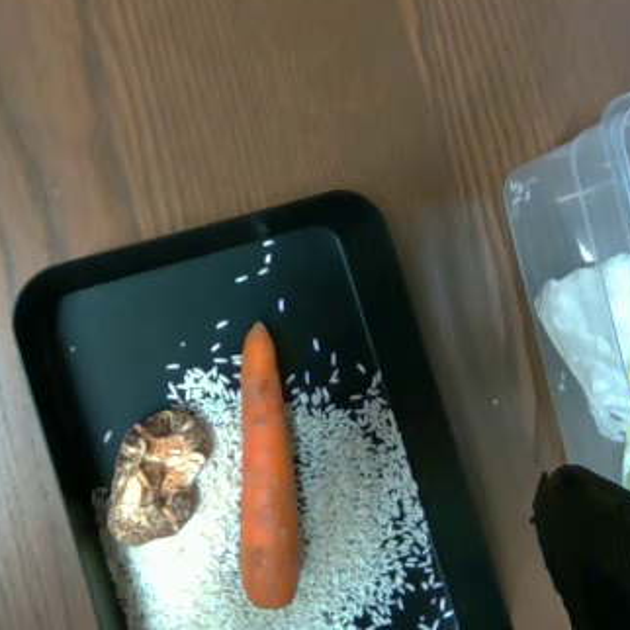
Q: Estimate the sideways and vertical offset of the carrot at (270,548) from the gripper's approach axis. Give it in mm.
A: In the gripper's frame, pointing the fingers straight at the carrot at (270,548) calls for a shift of 16 millimetres to the right and 175 millimetres down.
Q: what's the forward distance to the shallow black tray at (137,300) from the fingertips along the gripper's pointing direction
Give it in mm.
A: Around 217 millimetres forward.
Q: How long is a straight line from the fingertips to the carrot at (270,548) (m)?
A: roughly 0.226 metres
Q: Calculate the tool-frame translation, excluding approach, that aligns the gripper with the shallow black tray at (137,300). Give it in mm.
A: You'd move 51 millimetres to the left and 81 millimetres down.
